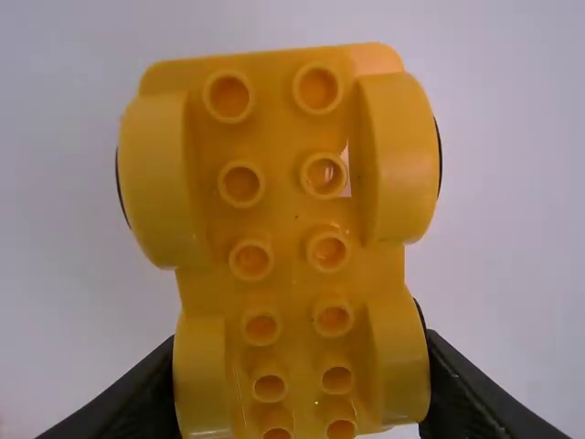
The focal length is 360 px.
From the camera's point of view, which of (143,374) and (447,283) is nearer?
(143,374)

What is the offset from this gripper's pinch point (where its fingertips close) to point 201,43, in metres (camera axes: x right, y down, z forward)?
(-0.052, -0.128, 0.091)

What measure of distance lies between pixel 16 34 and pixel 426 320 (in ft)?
0.933

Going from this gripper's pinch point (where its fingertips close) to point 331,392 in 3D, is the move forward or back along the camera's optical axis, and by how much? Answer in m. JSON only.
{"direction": "back", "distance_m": 0.033}

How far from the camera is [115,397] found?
6.3 centimetres

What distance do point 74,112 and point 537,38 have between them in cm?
25.5

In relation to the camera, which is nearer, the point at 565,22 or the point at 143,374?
the point at 143,374

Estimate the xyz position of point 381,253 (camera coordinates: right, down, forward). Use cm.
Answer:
(1.8, 0.7, 7.8)

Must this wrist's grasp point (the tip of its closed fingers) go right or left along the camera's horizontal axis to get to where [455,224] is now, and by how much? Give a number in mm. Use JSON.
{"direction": "right", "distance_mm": 95}

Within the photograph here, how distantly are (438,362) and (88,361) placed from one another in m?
0.240

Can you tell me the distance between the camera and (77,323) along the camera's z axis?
0.225 metres

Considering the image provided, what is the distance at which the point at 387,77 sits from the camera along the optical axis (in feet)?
0.225

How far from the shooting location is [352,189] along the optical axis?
0.073 meters

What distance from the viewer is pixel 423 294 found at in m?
0.230

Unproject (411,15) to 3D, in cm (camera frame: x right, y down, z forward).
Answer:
(5.8, -10.9, 18.6)

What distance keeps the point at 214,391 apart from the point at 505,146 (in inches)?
8.15

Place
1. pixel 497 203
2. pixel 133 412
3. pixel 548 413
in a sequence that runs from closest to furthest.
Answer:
pixel 133 412, pixel 497 203, pixel 548 413

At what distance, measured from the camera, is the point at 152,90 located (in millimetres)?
69

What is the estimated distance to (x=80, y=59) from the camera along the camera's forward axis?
185 millimetres

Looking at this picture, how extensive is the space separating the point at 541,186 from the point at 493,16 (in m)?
0.101

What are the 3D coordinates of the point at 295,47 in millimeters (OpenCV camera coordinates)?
(-3, -93, 188)

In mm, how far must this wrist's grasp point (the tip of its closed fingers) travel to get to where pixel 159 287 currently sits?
154

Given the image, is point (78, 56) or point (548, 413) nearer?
point (78, 56)

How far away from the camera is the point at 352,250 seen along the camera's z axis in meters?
0.077

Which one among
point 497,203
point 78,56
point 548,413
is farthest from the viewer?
point 548,413

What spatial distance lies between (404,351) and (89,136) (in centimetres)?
19.8

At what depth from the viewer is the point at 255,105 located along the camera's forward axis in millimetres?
66
